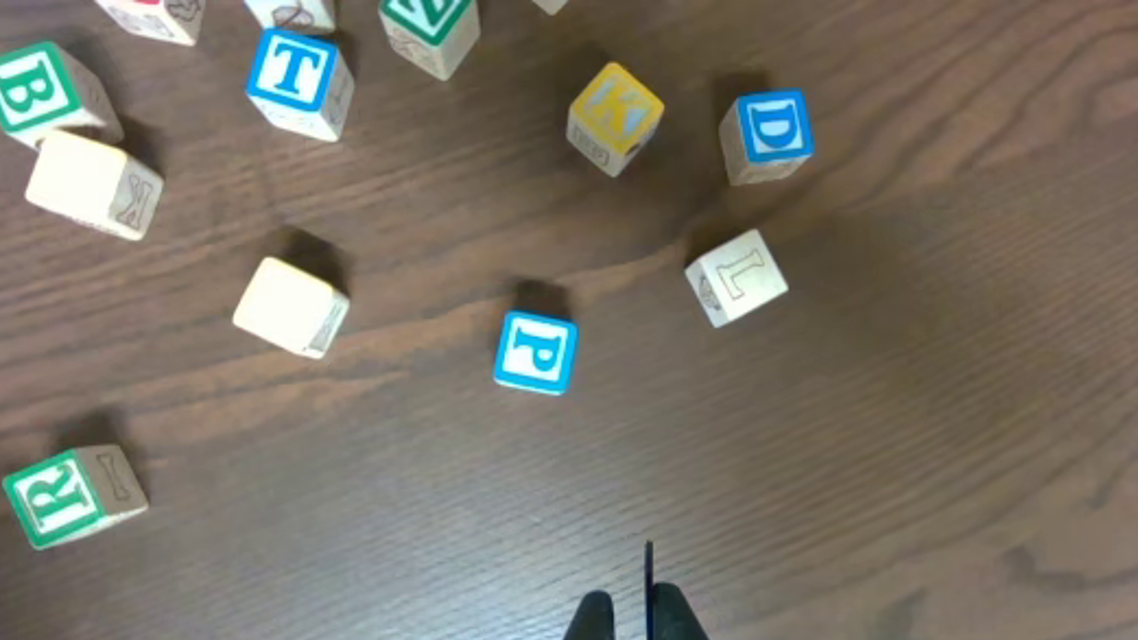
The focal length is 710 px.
Prompt: If something were placed exactly halfway between the cube at [46, 97] and the blue block at [538, 348], would it appear to the right of the cube at [46, 97]?
Response: Yes.

Prompt: Keeping the blue block at [538, 348] visible while masking the cube at [46, 97], from which side of the image should a card slide in: left or right?
Response: Left.

